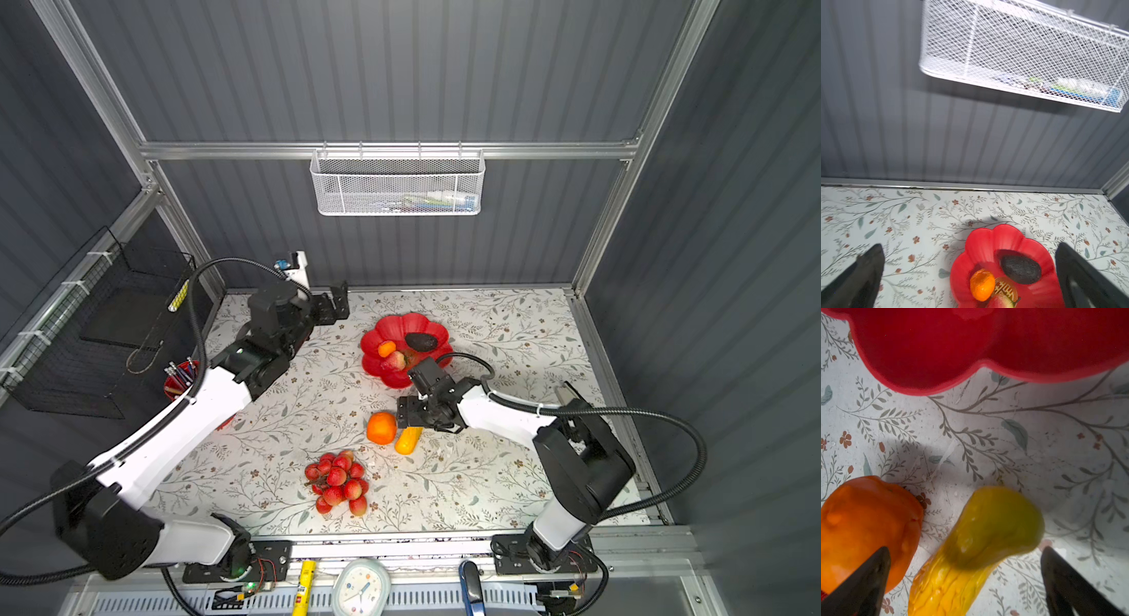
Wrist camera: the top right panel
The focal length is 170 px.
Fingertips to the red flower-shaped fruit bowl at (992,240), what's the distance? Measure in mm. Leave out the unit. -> 374
